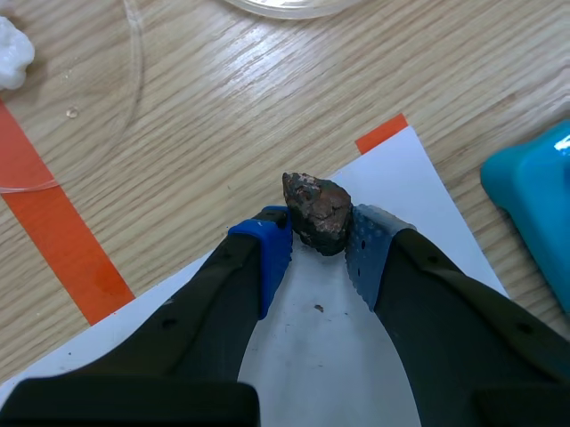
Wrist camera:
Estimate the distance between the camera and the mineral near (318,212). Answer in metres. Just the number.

0.127

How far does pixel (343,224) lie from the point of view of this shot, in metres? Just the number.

0.128

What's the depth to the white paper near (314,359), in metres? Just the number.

0.127

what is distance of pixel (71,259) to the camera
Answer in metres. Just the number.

0.126

